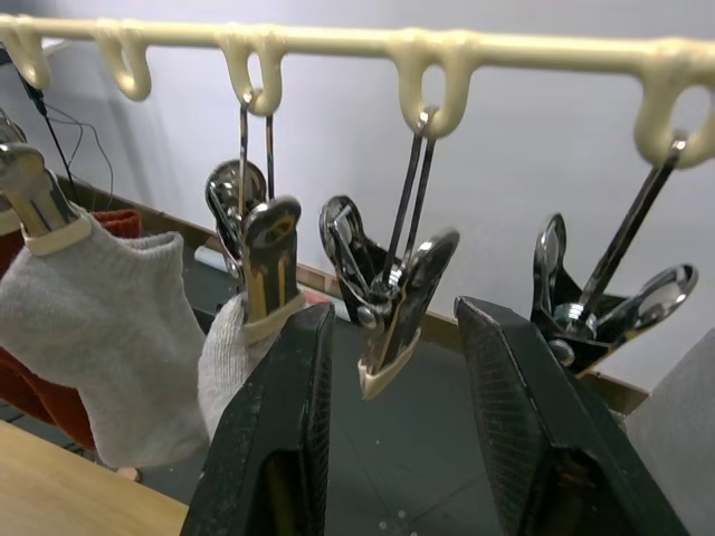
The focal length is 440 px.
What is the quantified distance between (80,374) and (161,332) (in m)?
0.044

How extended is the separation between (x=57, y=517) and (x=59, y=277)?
0.151 metres

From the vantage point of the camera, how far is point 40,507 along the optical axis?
24.9cm

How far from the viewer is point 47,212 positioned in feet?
0.607

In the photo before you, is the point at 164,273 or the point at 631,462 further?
the point at 164,273

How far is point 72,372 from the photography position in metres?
0.223

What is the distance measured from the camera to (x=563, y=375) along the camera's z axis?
0.069 meters

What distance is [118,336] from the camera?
0.230 m

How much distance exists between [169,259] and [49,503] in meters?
0.162

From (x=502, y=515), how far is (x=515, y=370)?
1.03 inches

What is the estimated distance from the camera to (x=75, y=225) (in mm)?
193

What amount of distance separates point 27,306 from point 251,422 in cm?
18.0

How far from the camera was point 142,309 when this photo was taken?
0.768 feet

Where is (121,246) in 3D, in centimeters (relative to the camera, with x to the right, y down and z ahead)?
(-11.6, -1.0, 21.1)

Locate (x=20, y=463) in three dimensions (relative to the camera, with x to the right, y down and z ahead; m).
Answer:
(-0.209, 0.122, 0.265)

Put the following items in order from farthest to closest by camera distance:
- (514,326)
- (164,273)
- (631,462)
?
(164,273)
(514,326)
(631,462)

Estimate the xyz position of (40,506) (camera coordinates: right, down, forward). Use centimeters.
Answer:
(-18.5, 13.9, 25.0)

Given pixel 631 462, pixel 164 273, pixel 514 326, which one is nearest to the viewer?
pixel 631 462

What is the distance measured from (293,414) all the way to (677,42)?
0.129 meters

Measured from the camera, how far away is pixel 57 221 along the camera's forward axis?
0.620 feet

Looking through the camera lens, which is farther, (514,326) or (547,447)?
(514,326)

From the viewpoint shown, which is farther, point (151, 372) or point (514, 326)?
point (151, 372)

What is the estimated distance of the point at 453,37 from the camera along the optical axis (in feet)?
0.422
